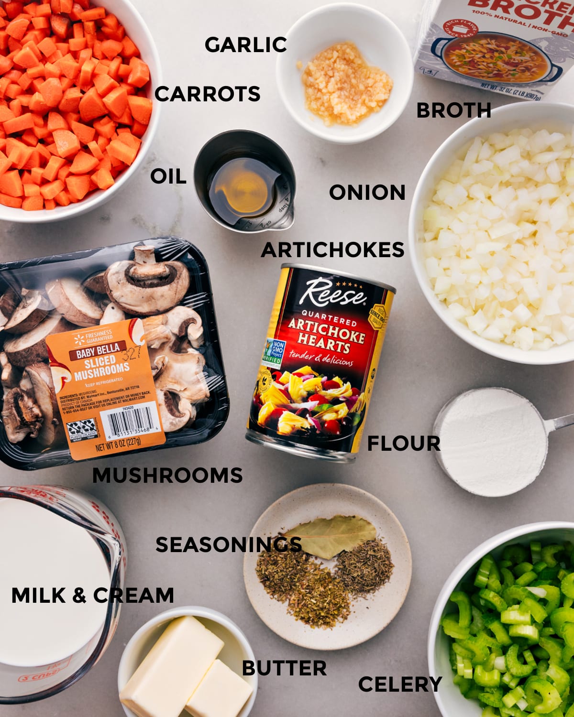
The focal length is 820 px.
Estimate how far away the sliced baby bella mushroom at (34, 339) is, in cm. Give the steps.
Opposite edges: (10, 361), (71, 323)
Actual size ≈ 4.4 cm
Apparent size = √((71 − 10)² + (361 − 323)²) = 72 px
Distance from the camera = focal length × actual size ÷ apparent size = 820 × 4.4 ÷ 72 = 50.1 cm
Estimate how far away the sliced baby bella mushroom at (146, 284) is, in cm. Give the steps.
Opposite edges: (104, 283), (189, 283)
Actual size ≈ 5.2 cm
Apparent size = 189 − 104 = 85 px
Distance from the camera = focal length × actual size ÷ apparent size = 820 × 5.2 ÷ 85 = 50.2 cm
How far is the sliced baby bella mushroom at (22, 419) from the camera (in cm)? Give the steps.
Opposite edges: (16, 387), (16, 443)
Actual size ≈ 3.4 cm
Apparent size = 443 − 387 = 56 px
Distance from the camera = focal length × actual size ÷ apparent size = 820 × 3.4 ÷ 56 = 49.8 cm
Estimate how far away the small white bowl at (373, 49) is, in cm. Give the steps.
Opposite edges: (344, 2), (344, 144)
Actual size ≈ 9.4 cm
Apparent size = 144 − 2 = 142 px
Distance from the camera = focal length × actual size ÷ apparent size = 820 × 9.4 ÷ 142 = 54.3 cm
